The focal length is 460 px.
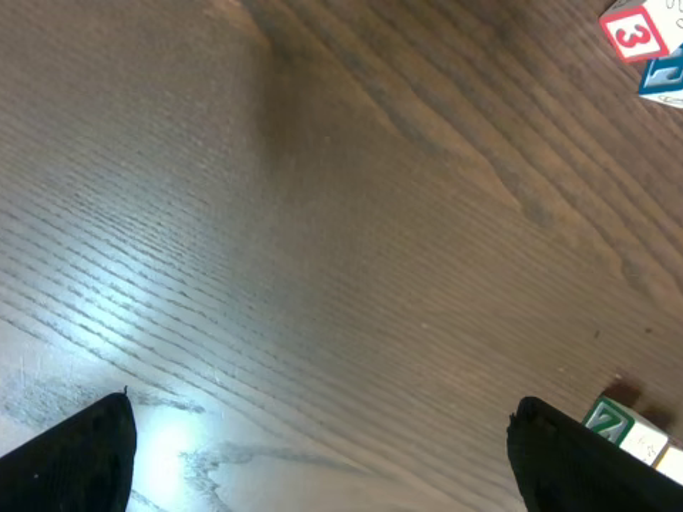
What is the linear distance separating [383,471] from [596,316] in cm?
16.7

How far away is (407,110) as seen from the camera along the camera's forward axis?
0.795 feet

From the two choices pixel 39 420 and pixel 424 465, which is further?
pixel 424 465

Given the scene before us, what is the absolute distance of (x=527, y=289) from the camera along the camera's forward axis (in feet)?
0.925

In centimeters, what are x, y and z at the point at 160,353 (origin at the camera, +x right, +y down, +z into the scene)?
(-9.8, 5.2, 24.4)

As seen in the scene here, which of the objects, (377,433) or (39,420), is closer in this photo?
(39,420)

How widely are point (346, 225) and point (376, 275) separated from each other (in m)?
0.033

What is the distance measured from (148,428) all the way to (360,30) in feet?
0.789

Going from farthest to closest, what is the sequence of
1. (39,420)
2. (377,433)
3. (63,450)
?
(377,433)
(39,420)
(63,450)

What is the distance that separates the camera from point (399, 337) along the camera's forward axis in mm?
271

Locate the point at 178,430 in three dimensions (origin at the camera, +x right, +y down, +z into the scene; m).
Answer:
(-0.092, 0.099, 0.257)

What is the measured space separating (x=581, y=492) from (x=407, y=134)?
0.200 metres

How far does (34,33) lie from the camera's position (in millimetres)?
199

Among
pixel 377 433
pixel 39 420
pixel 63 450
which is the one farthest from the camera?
pixel 377 433

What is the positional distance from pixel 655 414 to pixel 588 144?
0.652 feet

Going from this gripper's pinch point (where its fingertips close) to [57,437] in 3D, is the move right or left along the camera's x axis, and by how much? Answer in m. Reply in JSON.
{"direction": "left", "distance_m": 0.040}

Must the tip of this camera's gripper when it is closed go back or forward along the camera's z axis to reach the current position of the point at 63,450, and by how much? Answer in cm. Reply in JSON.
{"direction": "back", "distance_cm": 2.6}

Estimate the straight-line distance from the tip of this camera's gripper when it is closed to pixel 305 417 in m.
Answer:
0.187

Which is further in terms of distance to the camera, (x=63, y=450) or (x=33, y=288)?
(x=33, y=288)

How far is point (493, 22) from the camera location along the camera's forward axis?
0.794 ft

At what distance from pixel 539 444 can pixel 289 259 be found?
177mm

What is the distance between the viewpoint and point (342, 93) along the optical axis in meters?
0.234

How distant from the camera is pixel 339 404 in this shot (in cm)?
27.4

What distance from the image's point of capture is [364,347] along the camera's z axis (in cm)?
26.8

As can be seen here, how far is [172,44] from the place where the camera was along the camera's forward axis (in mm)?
212

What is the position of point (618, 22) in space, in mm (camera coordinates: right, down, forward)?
(145, -123, 246)

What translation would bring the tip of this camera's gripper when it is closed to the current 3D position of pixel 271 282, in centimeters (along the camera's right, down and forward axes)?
(-3.3, -2.0, 15.2)
